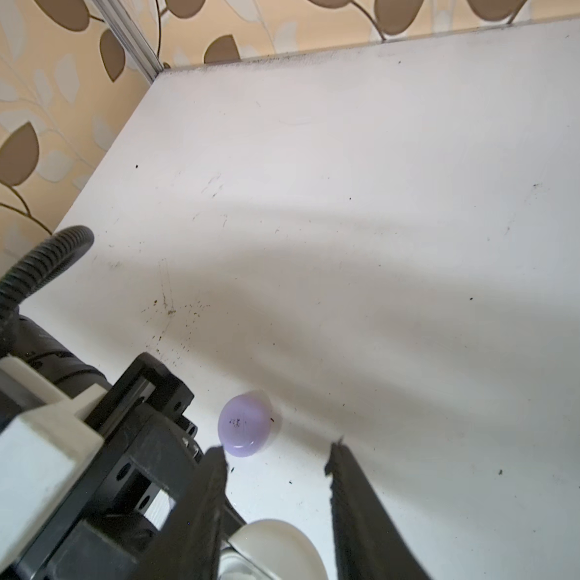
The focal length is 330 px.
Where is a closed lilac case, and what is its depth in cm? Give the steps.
Location: (245, 424)
Opposite edges: (220, 414), (267, 437)
Span in the image = sqrt((267 - 220)^2 + (437 - 414)^2) = 52 px
Actual span ≈ 4.7 cm
Depth = focal length * actual span / span in the image = 330 * 4.7 / 52 = 29.8 cm
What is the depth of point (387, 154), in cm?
38.8
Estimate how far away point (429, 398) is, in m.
0.266
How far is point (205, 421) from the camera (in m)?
0.328
